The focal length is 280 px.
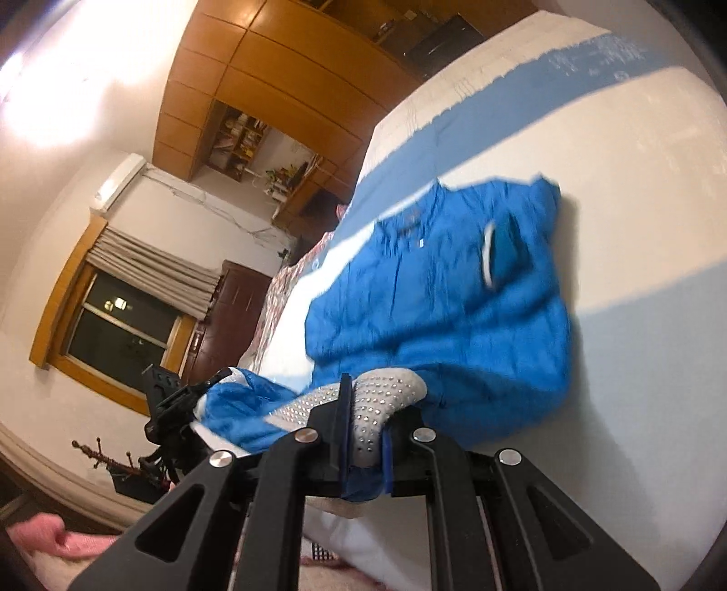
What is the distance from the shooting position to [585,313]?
0.20 metres

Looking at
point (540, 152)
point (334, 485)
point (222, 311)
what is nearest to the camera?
point (334, 485)

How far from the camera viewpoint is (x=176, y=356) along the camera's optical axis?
2.12 m

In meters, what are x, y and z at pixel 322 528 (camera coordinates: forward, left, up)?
(0.336, 0.063, -0.346)

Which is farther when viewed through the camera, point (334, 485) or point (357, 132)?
point (357, 132)

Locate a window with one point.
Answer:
[122, 318]

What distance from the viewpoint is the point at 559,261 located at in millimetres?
238

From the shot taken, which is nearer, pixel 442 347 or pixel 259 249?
pixel 442 347

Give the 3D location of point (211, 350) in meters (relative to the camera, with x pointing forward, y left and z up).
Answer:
(2.239, 1.367, -0.378)

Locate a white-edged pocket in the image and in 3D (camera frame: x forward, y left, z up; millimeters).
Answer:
(492, 253), at (267, -137, 58)

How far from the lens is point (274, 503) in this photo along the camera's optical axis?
4.9 centimetres

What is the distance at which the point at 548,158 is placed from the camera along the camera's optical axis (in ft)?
0.92

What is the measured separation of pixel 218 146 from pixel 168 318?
6.296ft

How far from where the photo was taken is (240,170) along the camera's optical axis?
2.71 meters

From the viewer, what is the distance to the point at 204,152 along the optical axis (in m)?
2.28

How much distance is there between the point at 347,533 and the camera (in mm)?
293

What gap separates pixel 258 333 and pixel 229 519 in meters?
2.39

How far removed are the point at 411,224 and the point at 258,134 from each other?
8.952ft

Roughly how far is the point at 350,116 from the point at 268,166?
1.43 m
